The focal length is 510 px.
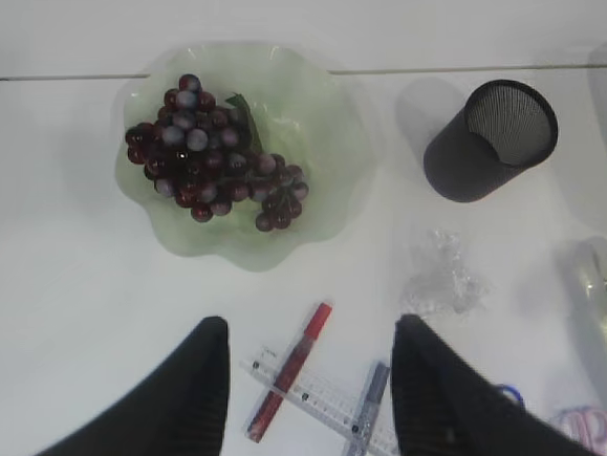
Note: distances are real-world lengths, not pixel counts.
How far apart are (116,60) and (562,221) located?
48.0 centimetres

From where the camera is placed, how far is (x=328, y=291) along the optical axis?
1.586ft

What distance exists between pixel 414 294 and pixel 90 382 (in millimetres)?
297

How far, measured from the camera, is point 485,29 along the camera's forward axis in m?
0.58

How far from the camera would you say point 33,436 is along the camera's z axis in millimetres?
422

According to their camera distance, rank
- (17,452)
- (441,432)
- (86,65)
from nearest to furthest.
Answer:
1. (441,432)
2. (17,452)
3. (86,65)

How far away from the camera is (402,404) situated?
4.36 inches

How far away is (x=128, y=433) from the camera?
0.07 metres

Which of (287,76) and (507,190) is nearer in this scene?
(287,76)

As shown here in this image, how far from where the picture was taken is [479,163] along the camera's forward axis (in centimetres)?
44.3

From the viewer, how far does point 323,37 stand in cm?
55.2

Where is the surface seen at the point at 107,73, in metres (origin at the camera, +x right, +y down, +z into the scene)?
(-0.193, -0.152, 0.508)

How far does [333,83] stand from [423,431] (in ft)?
1.38

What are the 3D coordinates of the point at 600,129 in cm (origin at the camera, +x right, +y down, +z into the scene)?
(32.5, -10.8, 56.9)

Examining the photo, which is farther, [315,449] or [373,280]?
[373,280]

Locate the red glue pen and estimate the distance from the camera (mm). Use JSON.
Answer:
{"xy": [299, 357], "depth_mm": 459}

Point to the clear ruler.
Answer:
(327, 409)

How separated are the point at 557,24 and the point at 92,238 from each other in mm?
556

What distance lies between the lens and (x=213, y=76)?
48.1 centimetres
